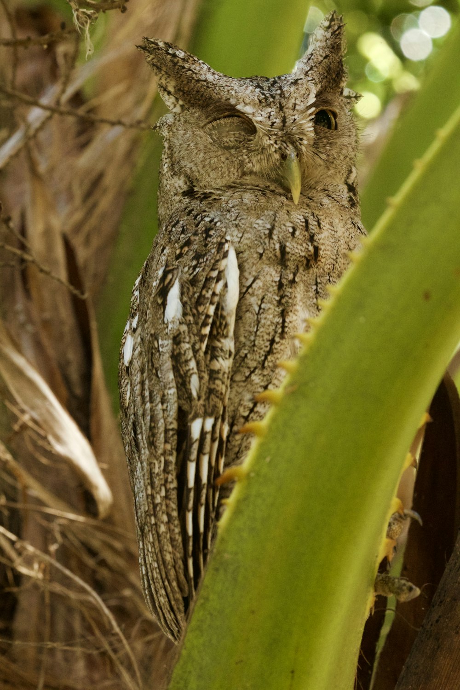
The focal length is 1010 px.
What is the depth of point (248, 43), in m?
0.42
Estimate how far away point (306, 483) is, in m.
0.24
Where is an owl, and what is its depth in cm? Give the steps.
Position in the image: (229, 287)
Opposite edges: (152, 611), (326, 16)
Size in the image = sqrt((326 - 152)^2 + (611 - 16)^2) = 620 px
Actual size: about 20.5 cm
Depth = focal length * actual size / size in the image = 1010 * 20.5 / 620 = 33.4 cm
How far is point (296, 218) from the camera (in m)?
0.34
